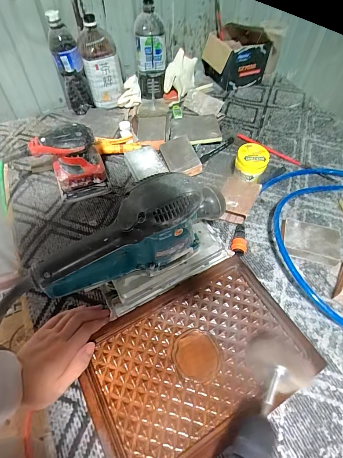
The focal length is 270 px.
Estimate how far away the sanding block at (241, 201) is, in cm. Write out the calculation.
Endpoints: (244, 180), (227, 221)
Real size ≈ 9.1 cm
Size in pixels = √((244 - 227)² + (221 - 180)²) = 44 px
Depth = focal length × real size / size in pixels = 270 × 9.1 / 44 = 55.8 cm
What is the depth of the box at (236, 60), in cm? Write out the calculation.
Endpoints: (201, 56), (269, 56)
Real size ≈ 19.9 cm
Size in pixels = 269 - 201 = 68 px
Depth = focal length × real size / size in pixels = 270 × 19.9 / 68 = 79.0 cm
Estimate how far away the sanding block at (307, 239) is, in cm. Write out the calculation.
Endpoints: (281, 235), (340, 249)
Real size ≈ 11.3 cm
Size in pixels = √((340 - 281)² + (249 - 235)²) = 61 px
Depth = focal length × real size / size in pixels = 270 × 11.3 / 61 = 50.0 cm
